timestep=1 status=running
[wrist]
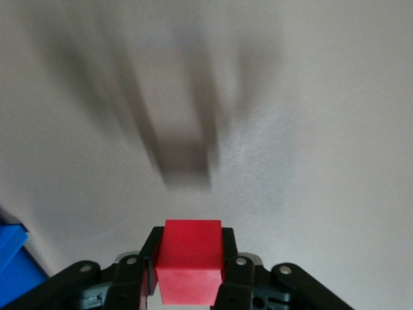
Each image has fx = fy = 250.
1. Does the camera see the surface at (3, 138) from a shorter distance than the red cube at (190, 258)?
no
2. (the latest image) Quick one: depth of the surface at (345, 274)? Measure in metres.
about 0.25 m
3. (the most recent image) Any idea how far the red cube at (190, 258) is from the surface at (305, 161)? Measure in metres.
about 0.10 m
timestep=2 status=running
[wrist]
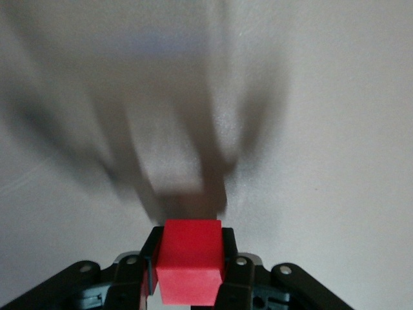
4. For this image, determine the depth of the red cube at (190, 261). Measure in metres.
about 0.13 m
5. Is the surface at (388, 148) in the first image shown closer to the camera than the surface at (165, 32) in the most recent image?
no
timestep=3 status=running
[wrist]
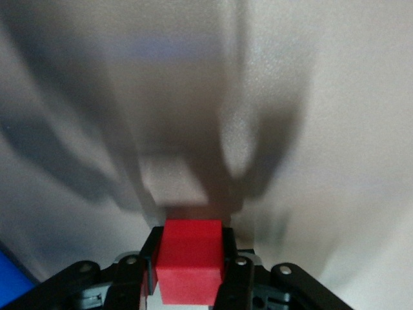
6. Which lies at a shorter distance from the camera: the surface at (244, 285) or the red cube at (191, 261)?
the surface at (244, 285)
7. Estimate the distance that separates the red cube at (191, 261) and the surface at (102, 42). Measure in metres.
about 0.11 m
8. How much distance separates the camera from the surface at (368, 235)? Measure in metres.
about 0.17 m
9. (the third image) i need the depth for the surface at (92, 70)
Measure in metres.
about 0.10 m
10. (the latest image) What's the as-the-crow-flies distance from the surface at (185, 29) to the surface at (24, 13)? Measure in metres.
about 0.06 m
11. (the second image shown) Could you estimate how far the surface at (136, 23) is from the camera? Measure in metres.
about 0.10 m
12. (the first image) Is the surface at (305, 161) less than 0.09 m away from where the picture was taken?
no
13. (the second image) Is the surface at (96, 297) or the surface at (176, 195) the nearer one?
the surface at (96, 297)
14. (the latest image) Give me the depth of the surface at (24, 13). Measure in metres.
about 0.09 m
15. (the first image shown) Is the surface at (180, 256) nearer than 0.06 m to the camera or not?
no
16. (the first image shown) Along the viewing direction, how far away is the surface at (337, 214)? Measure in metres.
about 0.20 m
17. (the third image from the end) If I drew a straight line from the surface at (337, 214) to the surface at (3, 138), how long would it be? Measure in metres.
about 0.26 m
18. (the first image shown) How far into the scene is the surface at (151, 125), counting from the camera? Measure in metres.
about 0.17 m
